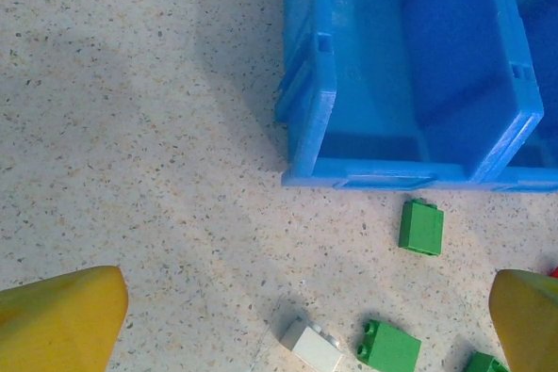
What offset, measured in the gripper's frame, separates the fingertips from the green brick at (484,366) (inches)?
Shift 5.6 inches right, 8.1 inches down and 4.5 inches forward.
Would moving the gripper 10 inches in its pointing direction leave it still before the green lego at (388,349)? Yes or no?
no
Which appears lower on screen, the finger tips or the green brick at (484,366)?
In the 2D image, the green brick at (484,366) appears lower than the finger tips.
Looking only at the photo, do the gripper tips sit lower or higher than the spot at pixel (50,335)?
The gripper tips are higher in the photo.
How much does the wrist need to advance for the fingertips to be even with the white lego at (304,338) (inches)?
Around 3.6 inches to go.
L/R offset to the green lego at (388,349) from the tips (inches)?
My estimate is 2.4 inches right.
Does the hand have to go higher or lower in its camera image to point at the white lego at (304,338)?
Shift down.
